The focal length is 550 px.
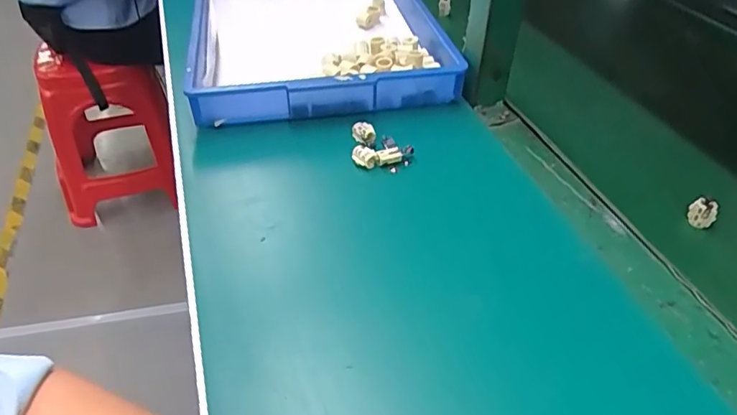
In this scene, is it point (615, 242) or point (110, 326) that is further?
point (110, 326)

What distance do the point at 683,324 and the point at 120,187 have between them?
144.4 centimetres

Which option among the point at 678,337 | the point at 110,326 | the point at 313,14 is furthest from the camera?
the point at 313,14

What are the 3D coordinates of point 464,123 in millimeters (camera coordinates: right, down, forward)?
(102, -89, 585)

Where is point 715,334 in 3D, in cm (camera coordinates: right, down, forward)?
(23.7, 8.7, 37.7)

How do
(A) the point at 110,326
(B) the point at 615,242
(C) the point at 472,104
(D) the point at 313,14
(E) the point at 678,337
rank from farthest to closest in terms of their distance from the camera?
(D) the point at 313,14 → (A) the point at 110,326 → (C) the point at 472,104 → (B) the point at 615,242 → (E) the point at 678,337

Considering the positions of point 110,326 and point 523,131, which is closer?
point 523,131

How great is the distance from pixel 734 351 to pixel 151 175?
1.426 metres

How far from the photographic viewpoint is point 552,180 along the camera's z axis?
20.00 inches

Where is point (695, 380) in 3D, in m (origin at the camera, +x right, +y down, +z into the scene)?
(0.212, 0.112, 0.356)

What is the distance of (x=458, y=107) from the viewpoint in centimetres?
60.5

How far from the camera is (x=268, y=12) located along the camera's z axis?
2.862 feet

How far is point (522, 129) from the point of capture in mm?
568

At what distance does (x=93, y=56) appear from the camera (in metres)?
1.405

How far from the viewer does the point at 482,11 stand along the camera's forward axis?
545mm

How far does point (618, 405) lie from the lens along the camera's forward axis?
0.384m

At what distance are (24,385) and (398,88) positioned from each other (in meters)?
0.426

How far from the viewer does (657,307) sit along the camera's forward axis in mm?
397

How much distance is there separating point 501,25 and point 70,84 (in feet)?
3.974

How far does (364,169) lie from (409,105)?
0.118 meters

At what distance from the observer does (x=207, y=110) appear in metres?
0.545

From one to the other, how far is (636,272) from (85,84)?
139.0 centimetres

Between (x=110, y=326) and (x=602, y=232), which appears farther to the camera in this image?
(x=110, y=326)
